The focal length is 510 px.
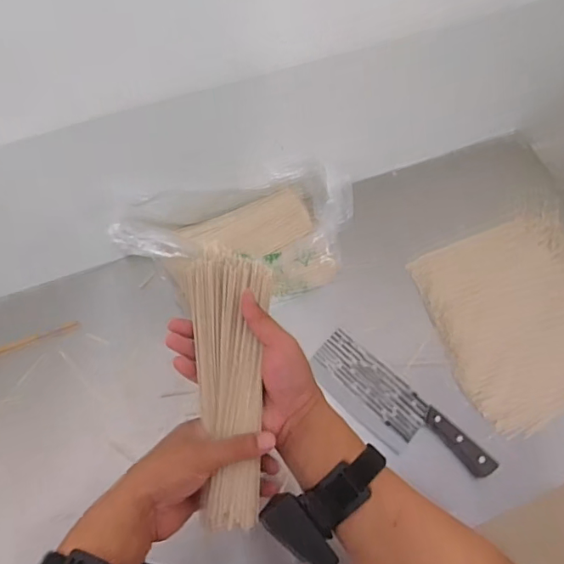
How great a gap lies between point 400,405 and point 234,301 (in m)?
0.41

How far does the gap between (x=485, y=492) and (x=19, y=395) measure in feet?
2.32

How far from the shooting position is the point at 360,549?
1.366 ft

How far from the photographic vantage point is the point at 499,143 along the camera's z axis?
0.98 metres

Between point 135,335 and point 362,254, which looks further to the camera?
point 362,254

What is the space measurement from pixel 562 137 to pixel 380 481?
5.049 feet

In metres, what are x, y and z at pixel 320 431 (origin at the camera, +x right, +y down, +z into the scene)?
(0.034, 0.131, 0.449)

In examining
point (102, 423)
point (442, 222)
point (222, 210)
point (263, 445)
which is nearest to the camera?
point (263, 445)

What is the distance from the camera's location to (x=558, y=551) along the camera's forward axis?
1.92 metres

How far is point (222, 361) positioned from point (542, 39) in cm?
150.8

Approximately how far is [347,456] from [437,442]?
38.1cm

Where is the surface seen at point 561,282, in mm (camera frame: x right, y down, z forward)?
(489, 1, 896)

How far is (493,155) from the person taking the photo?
3.231ft

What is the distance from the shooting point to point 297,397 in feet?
1.52

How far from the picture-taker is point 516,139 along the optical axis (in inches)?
38.53

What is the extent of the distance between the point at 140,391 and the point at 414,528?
52.9 centimetres

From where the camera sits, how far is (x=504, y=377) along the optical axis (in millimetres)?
817

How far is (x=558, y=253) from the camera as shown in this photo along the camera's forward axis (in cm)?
91.2

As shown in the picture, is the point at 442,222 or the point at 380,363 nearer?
the point at 380,363

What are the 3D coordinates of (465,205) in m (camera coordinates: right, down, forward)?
(0.362, -0.152, 1.013)

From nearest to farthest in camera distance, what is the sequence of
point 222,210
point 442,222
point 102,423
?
point 102,423 → point 222,210 → point 442,222

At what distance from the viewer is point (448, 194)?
1.02 meters

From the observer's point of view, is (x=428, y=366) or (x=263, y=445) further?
(x=428, y=366)
